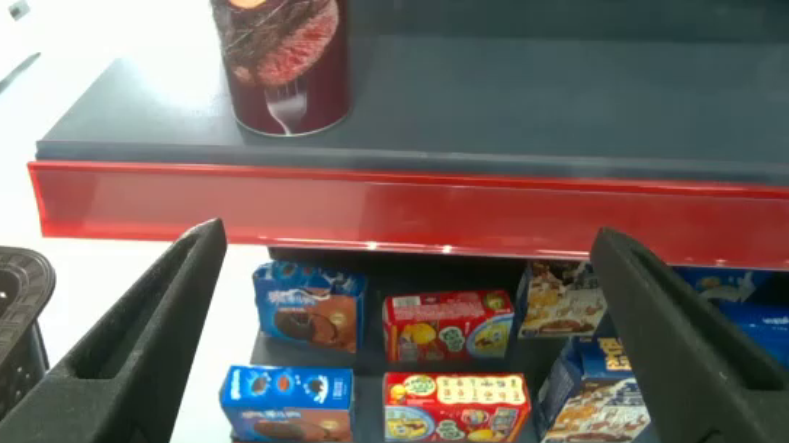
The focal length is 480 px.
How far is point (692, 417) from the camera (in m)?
0.09
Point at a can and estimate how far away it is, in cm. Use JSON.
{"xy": [281, 35], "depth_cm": 19.0}
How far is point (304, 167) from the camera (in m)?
0.21
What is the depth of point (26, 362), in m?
0.23
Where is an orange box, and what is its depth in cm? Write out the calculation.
Position in the image: (459, 405)
Edge pixels: (385, 406), (529, 408)
Apparent size = sqrt((529 - 385)^2 + (408 - 406)^2) = 144 px
Physical size: about 13.6 cm
Depth = focal length * physical size / apparent size = 480 * 13.6 / 144 = 45.3 cm
